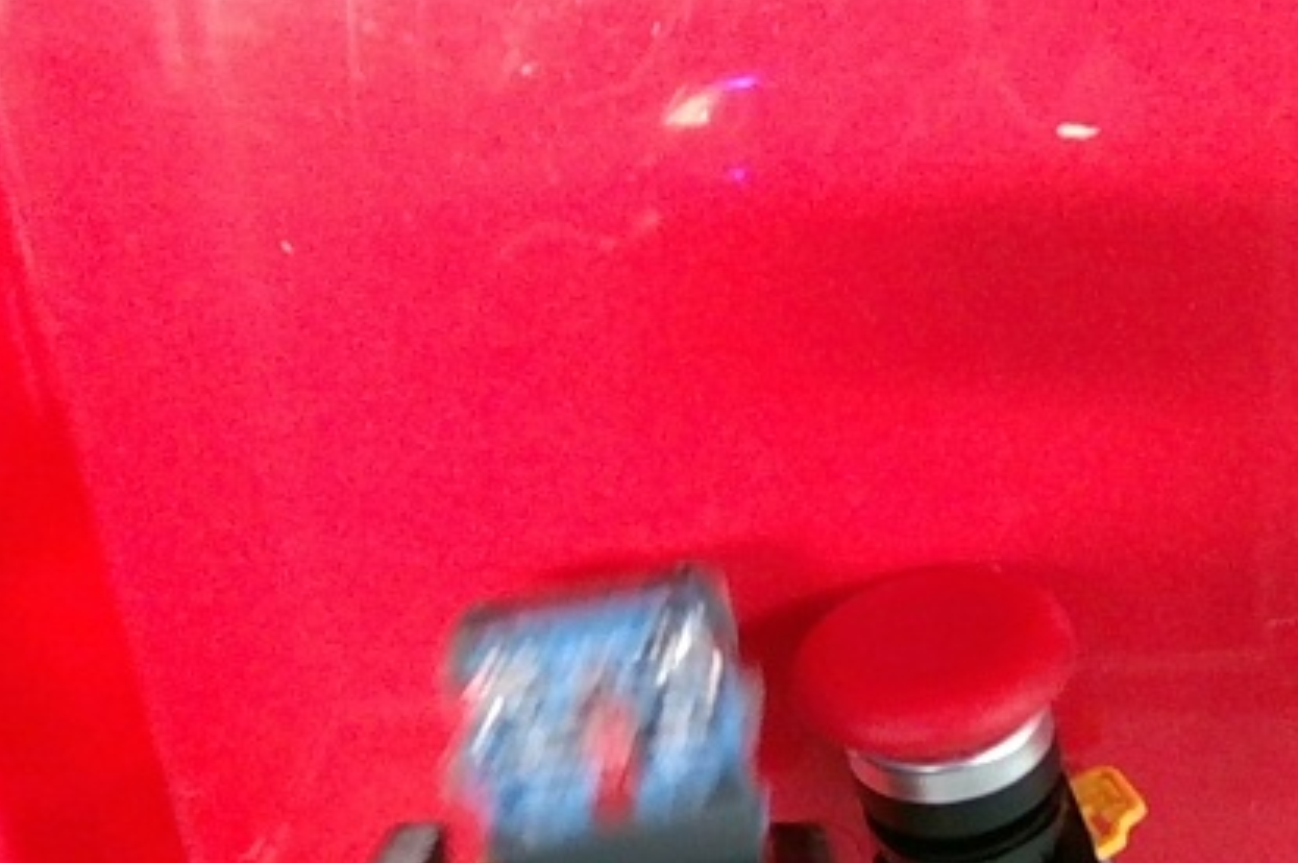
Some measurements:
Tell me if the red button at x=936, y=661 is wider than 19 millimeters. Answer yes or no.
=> yes
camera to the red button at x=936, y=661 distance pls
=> 175 millimeters
